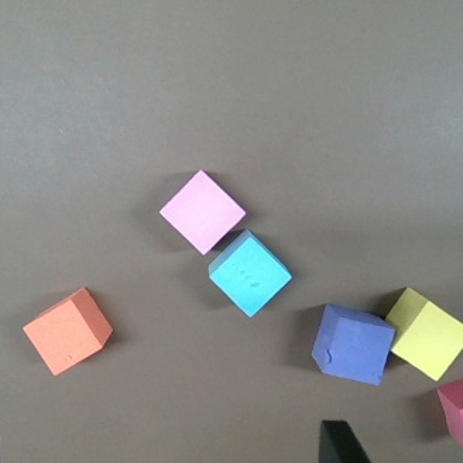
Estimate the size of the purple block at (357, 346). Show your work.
True span ≈ 7.3 cm
Edge pixels: (318, 335), (387, 355)
Apparent span = √((387 - 318)² + (355 - 335)²) = 72 px
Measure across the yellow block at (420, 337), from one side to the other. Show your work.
True span ≈ 6.0 cm
Edge pixels: (407, 358), (440, 310)
Apparent span = √((440 - 407)² + (358 - 310)²) = 58 px
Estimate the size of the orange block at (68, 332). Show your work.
True span ≈ 7.6 cm
Edge pixels: (38, 351), (100, 312)
Apparent span = √((100 - 38)² + (351 - 312)²) = 73 px
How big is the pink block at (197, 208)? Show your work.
True span ≈ 6.1 cm
Edge pixels: (180, 191), (225, 234)
Apparent span = √((225 - 180)² + (234 - 191)²) = 62 px
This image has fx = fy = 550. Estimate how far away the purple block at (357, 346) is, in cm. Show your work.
Distance from the camera = focal length × true span / apparent span = 550 × 7.3 / 72 = 55.8 cm
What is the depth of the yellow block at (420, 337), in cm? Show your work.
Distance from the camera = focal length × true span / apparent span = 550 × 6.0 / 58 = 56.9 cm
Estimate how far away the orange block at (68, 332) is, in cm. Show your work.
Distance from the camera = focal length × true span / apparent span = 550 × 7.6 / 73 = 57.3 cm
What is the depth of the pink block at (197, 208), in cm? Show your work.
Distance from the camera = focal length × true span / apparent span = 550 × 6.1 / 62 = 54.1 cm
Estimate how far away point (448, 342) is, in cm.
55.5
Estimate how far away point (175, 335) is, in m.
0.62
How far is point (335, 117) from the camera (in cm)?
58.5
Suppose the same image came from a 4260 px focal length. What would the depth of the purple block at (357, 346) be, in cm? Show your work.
Distance from the camera = focal length × true span / apparent span = 4260 × 7.3 / 72 = 431.9 cm
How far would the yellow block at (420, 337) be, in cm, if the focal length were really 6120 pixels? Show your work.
Distance from the camera = focal length × true span / apparent span = 6120 × 6.0 / 58 = 633.1 cm
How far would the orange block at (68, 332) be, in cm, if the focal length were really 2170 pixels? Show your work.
Distance from the camera = focal length × true span / apparent span = 2170 × 7.6 / 73 = 225.9 cm
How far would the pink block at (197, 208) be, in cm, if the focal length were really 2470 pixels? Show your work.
Distance from the camera = focal length × true span / apparent span = 2470 × 6.1 / 62 = 243.0 cm
